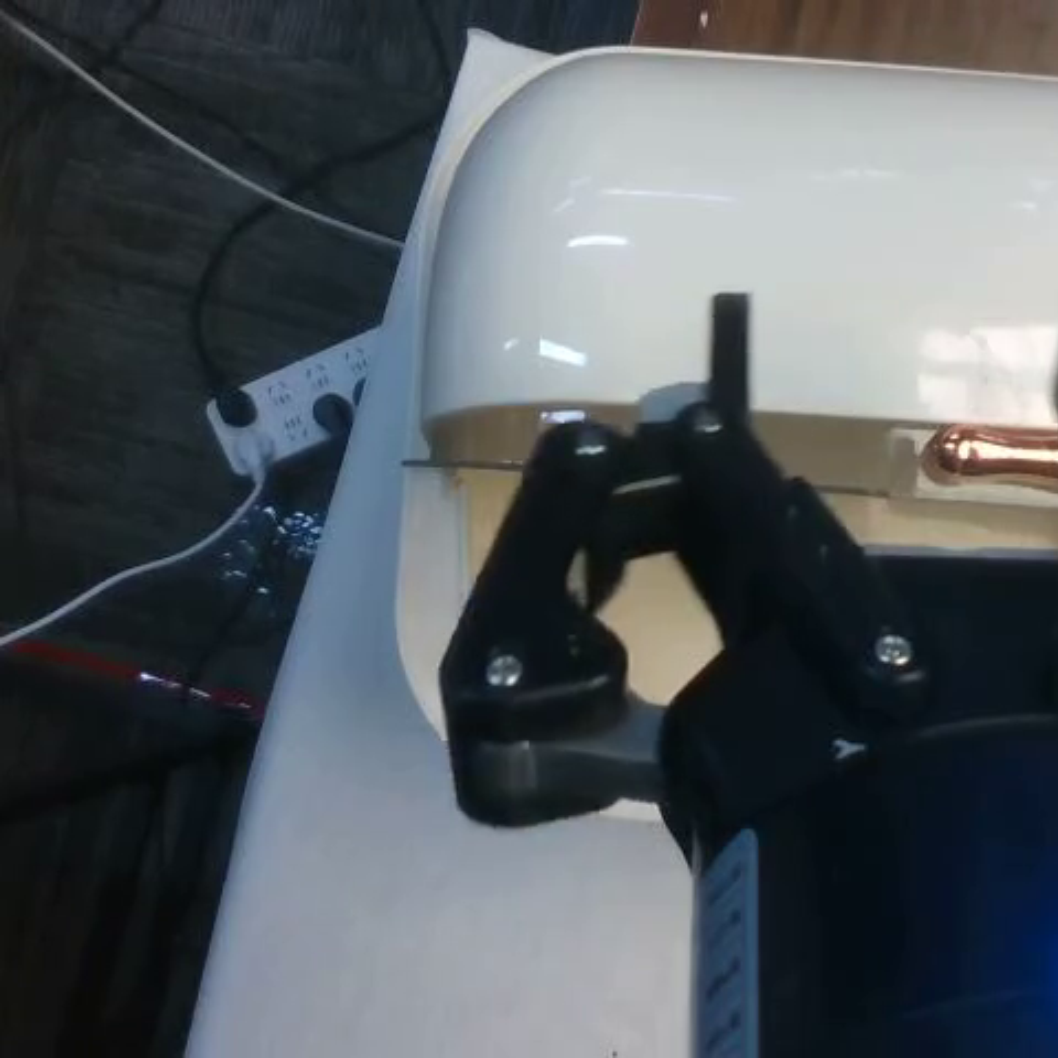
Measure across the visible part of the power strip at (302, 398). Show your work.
Physical span ≈ 8.5 cm
Edges: (288, 367), (323, 441)
Apparent span = √((323 - 288)² + (441 - 367)²) = 82 px
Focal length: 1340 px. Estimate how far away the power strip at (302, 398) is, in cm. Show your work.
Distance = focal length · physical span / apparent span = 1340 · 8.5 / 82 = 138.9 cm
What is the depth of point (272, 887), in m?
0.587
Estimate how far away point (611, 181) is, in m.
0.369
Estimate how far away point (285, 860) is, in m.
0.588
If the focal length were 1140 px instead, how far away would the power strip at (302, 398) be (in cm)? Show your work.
Distance = focal length · physical span / apparent span = 1140 · 8.5 / 82 = 118.2 cm
